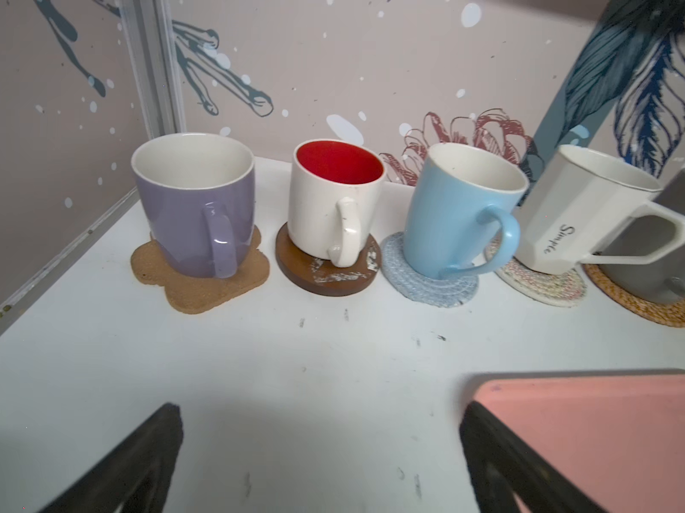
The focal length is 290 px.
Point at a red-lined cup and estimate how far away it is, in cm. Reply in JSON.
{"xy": [332, 208], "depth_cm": 23.3}
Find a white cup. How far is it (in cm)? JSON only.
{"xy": [578, 212], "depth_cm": 26.5}
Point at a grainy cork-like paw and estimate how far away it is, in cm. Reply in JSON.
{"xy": [198, 284], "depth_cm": 24.5}
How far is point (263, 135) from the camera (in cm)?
45.7
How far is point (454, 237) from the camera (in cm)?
24.5
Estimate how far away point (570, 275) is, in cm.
32.8
